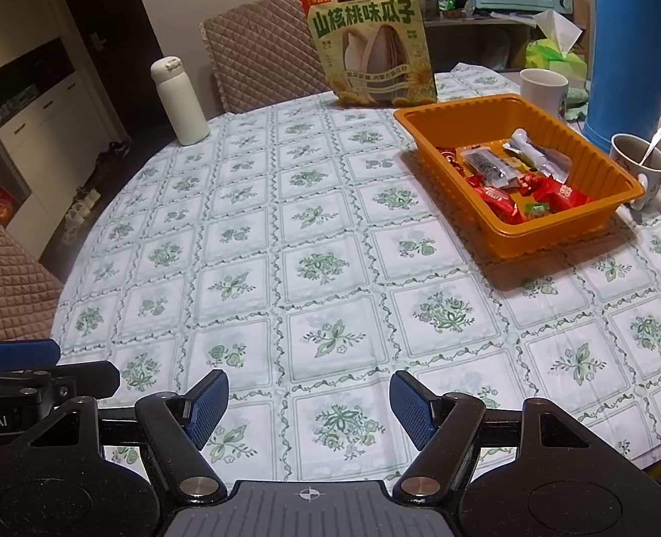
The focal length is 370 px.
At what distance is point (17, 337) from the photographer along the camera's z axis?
0.751m

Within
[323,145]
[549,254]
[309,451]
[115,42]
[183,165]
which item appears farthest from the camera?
[115,42]

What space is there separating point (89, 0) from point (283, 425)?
3.414 m

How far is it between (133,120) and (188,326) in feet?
10.554

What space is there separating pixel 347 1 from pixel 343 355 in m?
0.536

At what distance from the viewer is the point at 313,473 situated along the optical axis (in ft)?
0.816

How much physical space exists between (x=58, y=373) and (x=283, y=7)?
1.309 metres

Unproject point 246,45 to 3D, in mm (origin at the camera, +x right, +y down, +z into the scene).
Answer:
(-279, -775, 1123)

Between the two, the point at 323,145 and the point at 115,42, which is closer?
the point at 323,145

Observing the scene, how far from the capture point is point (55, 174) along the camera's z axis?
6.564 feet

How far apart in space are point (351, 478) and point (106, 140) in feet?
10.999

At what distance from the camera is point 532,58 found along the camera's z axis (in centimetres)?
64.2

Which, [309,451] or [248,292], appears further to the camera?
[248,292]

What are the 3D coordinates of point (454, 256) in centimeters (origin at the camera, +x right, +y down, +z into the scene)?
(12.5, -1.2, 36.9)

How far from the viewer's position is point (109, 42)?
2.287 metres

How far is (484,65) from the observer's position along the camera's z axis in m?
1.257

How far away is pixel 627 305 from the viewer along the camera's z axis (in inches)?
11.18

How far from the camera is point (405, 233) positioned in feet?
1.330

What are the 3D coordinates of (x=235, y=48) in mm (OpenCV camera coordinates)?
(-316, -766, 1123)

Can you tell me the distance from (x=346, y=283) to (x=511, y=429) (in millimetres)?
294

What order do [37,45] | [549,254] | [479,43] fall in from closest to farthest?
[549,254], [479,43], [37,45]

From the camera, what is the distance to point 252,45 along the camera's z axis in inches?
44.43

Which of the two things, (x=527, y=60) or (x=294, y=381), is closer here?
(x=294, y=381)
